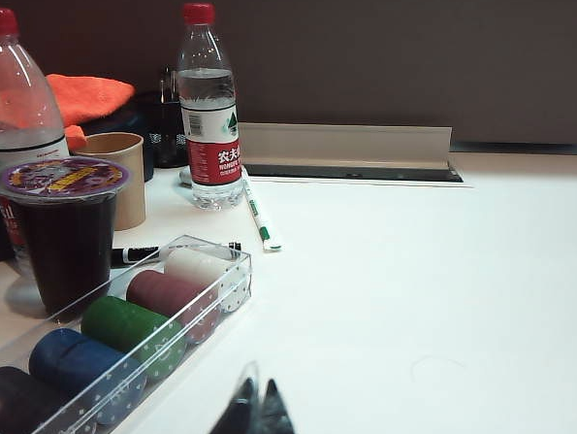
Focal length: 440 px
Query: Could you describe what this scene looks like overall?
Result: A white tabletop has most of its items gathered on the left, including plastic bottles with red caps, a sealed cup of dark liquid, a brown paper cup and a clear tray of colored rolls. Pens and an orange cloth are there too, while the right side of the table is mostly empty. A dark panel stands behind the table, and the dark tips of a gripper show at the bottom edge.
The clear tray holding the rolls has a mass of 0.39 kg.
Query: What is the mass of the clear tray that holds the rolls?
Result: 0.39 kg
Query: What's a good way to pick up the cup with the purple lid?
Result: Hold it gently around its sides and keep it upright so the lid isn't crushed and nothing spills.
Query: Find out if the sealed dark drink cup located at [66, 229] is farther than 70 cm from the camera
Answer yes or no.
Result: no
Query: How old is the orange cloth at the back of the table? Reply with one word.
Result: Unknown
